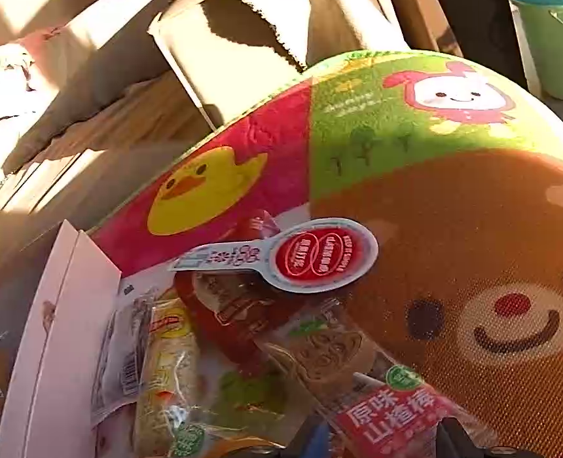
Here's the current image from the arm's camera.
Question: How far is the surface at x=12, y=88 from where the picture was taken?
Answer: I'd estimate 128.4 cm.

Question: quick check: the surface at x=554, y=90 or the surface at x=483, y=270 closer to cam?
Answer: The surface at x=483, y=270, by the look of it.

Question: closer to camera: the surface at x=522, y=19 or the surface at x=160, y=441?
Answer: Looks like the surface at x=160, y=441.

